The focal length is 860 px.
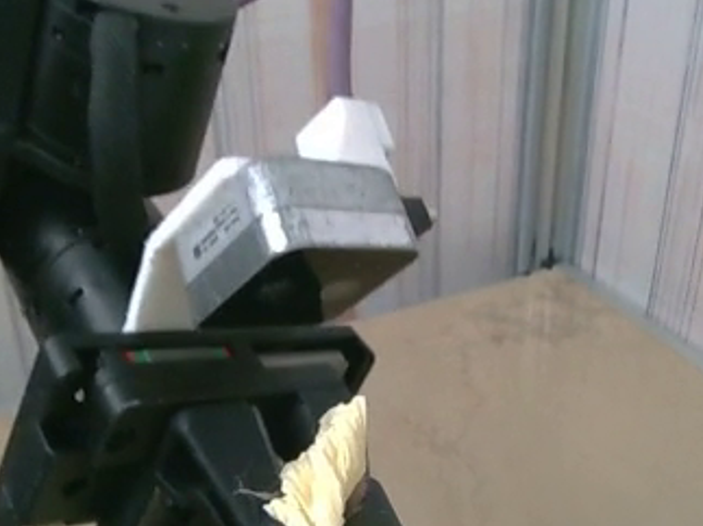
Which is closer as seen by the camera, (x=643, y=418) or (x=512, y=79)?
(x=643, y=418)

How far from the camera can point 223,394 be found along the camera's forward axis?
0.684 feet

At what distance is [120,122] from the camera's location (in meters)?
0.239

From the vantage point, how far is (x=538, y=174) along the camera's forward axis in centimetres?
95.6

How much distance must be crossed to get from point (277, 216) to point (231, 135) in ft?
2.141

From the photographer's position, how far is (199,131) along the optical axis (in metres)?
0.264

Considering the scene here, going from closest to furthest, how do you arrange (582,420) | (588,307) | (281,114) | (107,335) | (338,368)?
(107,335)
(338,368)
(582,420)
(281,114)
(588,307)

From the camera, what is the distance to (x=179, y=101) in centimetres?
25.0

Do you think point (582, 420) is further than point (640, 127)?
No

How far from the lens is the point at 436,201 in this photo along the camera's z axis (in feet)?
3.064

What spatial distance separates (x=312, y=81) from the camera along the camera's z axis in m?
0.816

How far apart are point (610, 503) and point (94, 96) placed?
52.8 cm

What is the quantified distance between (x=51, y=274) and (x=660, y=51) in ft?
2.263

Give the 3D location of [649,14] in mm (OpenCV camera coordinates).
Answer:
(278, -233, 801)

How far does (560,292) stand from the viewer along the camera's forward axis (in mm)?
906

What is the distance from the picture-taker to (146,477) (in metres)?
0.213

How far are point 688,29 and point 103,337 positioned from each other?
69.8 cm

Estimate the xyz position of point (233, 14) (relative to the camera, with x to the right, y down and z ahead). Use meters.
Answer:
(-0.035, -0.075, 0.253)

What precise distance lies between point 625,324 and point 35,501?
0.726 m

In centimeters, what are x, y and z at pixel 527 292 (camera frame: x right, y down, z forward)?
(18.4, 3.0, 90.8)

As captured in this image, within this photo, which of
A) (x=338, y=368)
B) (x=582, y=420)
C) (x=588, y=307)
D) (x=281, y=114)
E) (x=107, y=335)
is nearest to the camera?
(x=107, y=335)

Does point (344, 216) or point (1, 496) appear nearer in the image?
point (344, 216)
